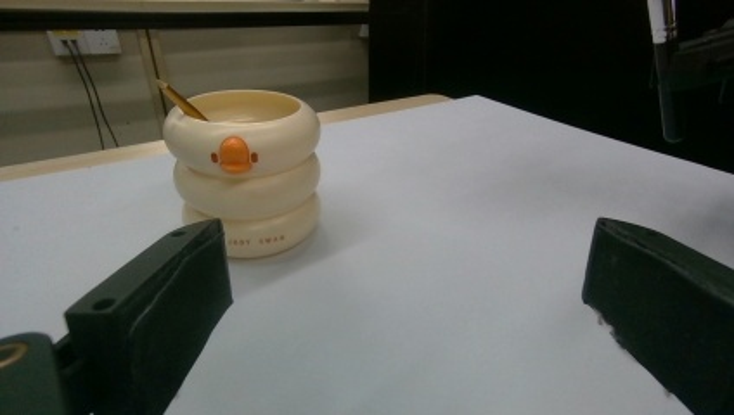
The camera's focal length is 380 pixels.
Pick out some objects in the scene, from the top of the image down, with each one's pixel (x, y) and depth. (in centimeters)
- white power outlet: [89, 42]; 113.1 cm
- brown wooden stick: [170, 92]; 22.1 cm
- cream duck pen holder: [246, 159]; 22.0 cm

